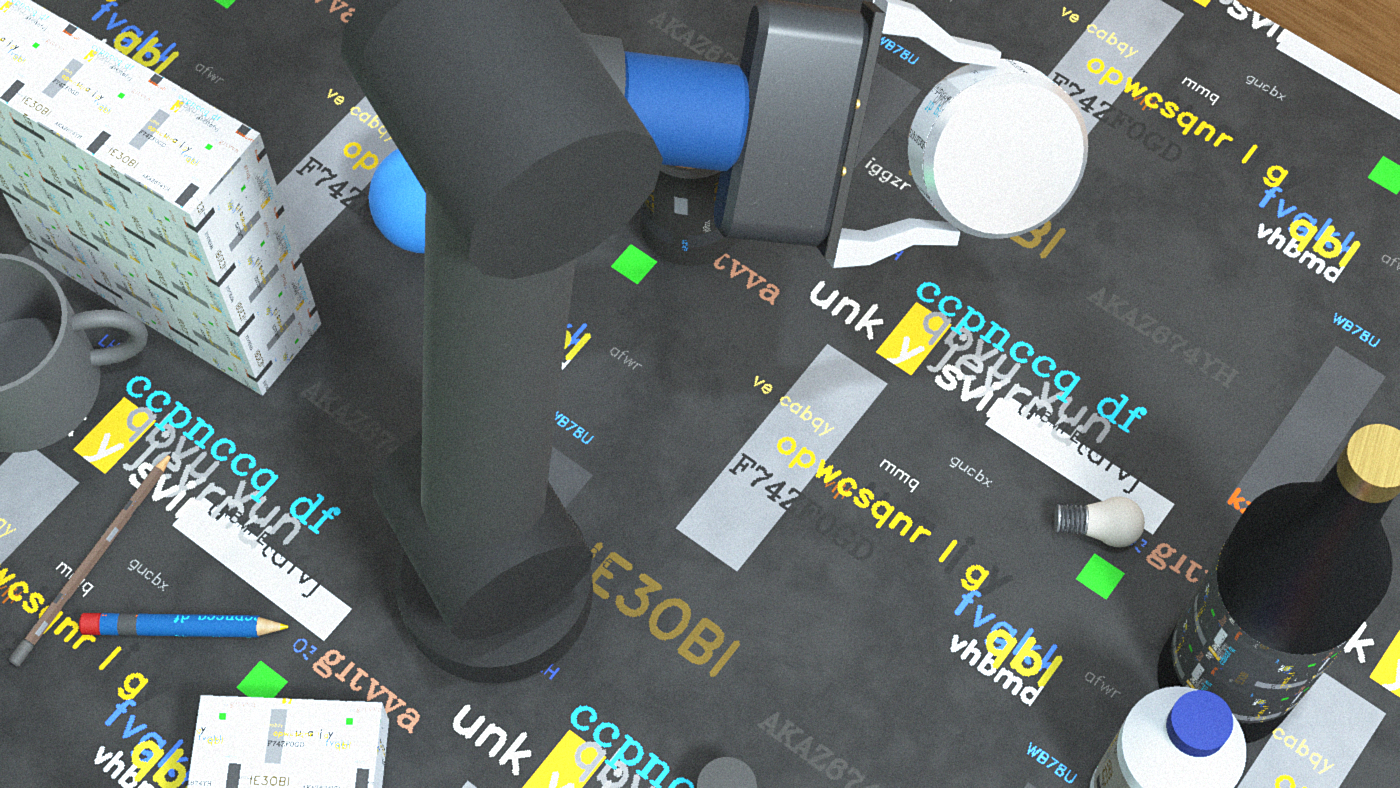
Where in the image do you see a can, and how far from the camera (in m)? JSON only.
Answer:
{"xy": [997, 149], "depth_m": 1.057}

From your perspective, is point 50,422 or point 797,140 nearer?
point 797,140

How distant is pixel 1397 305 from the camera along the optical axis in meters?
1.308

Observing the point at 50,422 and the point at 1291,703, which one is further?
the point at 50,422

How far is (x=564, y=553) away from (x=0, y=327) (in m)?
0.415

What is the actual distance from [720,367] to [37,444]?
401mm

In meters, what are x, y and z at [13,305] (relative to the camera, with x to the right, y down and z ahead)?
(-0.406, -0.052, 1.278)

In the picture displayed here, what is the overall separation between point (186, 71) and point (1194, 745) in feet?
2.482

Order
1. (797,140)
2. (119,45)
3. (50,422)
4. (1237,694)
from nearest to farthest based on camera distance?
(797,140)
(1237,694)
(50,422)
(119,45)

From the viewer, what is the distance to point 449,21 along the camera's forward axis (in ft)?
2.624

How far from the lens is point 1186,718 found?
1.047 metres

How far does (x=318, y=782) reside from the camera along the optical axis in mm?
1141

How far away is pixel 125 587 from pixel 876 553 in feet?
1.399

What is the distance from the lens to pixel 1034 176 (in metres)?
1.067

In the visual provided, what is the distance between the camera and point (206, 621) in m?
1.201

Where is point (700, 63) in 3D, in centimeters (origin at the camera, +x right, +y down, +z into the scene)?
(0.0, -15.7, 102.5)

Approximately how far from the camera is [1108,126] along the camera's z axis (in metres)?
1.363

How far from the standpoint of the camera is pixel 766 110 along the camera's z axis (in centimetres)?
102.8
